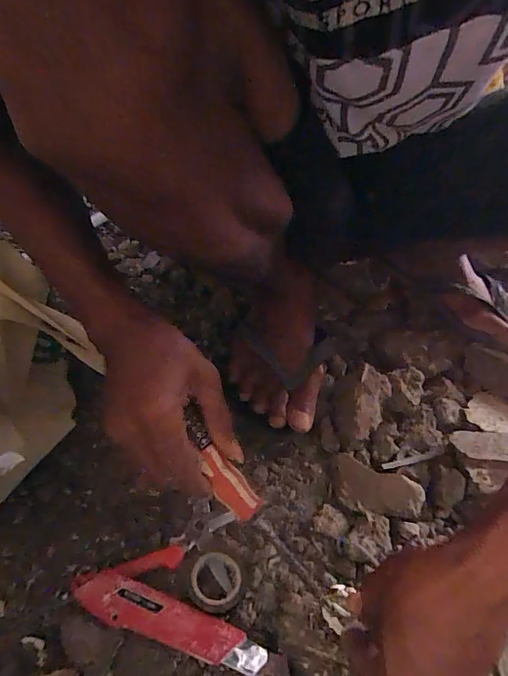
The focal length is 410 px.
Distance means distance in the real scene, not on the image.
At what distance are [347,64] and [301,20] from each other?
0.124 feet

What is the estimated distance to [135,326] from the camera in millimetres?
311

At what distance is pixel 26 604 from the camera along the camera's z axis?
0.347 m

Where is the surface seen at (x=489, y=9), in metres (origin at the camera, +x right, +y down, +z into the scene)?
(0.117, -0.162, 0.202)

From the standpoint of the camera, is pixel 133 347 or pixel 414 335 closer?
pixel 133 347

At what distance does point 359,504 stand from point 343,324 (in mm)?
252

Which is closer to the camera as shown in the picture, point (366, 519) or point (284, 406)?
point (366, 519)

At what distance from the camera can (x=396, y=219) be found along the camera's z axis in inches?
23.48

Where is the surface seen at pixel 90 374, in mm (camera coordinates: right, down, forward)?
(-200, 44, 499)

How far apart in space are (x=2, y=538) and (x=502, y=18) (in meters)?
0.533

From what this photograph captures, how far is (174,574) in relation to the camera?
35.4cm

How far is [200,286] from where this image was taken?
61.2cm

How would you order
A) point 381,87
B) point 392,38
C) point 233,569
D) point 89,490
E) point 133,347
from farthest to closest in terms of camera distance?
point 89,490, point 233,569, point 133,347, point 381,87, point 392,38

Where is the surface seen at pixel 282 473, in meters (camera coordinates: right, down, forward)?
(0.029, 0.139, 0.417)

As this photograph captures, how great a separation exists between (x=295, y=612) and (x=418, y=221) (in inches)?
19.63

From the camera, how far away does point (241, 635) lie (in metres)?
0.307

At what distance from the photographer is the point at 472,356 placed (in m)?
0.514

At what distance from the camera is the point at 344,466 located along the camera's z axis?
41.9 centimetres

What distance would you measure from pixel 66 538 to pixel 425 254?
0.551m

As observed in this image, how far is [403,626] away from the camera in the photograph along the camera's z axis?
0.209 m

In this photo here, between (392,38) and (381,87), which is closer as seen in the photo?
(392,38)

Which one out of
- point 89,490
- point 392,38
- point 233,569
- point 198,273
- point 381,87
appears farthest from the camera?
point 198,273

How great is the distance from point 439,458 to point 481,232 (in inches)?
11.65
